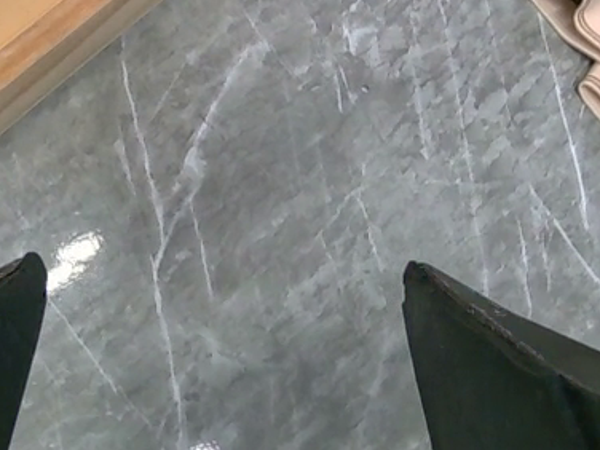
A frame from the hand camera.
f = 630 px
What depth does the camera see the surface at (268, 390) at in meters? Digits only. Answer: 0.360
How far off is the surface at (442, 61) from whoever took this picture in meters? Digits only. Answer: 0.421
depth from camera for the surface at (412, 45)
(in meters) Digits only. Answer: 0.416
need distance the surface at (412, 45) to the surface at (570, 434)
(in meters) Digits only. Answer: 0.372
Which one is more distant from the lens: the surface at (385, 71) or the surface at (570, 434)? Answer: surface at (385, 71)
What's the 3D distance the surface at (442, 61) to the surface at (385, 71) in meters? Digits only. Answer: 0.042
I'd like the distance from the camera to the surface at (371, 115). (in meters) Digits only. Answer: 0.401
